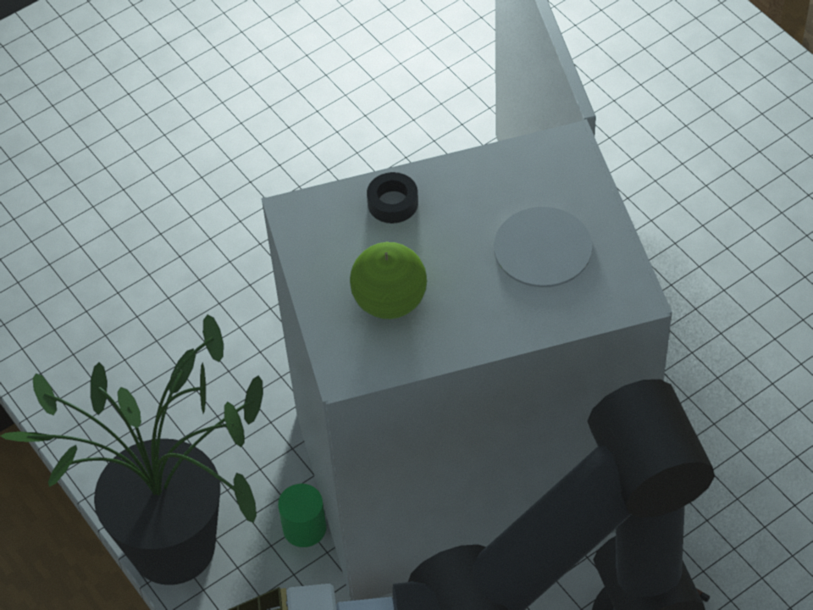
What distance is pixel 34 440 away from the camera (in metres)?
2.07

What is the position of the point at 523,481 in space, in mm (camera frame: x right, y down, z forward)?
(129, 195, 2121)

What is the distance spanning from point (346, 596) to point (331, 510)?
0.13 metres

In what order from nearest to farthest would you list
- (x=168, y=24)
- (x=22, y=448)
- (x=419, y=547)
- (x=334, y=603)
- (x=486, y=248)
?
1. (x=334, y=603)
2. (x=486, y=248)
3. (x=419, y=547)
4. (x=168, y=24)
5. (x=22, y=448)

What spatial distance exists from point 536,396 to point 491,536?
0.28 metres

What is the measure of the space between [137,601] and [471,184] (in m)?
1.49

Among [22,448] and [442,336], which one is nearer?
[442,336]

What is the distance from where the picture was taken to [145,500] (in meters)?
2.18

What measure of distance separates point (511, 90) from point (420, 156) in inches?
8.55

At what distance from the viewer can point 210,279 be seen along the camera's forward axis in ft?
8.27

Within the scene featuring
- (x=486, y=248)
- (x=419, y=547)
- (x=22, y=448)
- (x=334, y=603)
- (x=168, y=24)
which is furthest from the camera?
(x=22, y=448)

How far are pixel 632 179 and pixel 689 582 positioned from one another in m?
0.69

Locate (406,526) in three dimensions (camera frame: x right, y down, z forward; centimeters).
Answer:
(0.0, 24.5, 213.0)

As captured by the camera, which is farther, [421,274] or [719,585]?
[719,585]

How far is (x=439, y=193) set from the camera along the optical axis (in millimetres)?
2036

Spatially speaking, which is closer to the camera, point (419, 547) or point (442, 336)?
point (442, 336)

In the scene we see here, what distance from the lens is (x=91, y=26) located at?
9.160ft

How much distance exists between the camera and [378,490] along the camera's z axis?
2.05m

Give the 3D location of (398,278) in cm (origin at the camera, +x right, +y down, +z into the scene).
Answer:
(-0.8, -2.6, 189.2)

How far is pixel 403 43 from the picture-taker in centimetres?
274.8

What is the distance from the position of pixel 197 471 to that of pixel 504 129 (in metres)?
0.67

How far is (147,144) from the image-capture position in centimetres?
265.8

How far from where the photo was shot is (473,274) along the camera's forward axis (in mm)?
1973
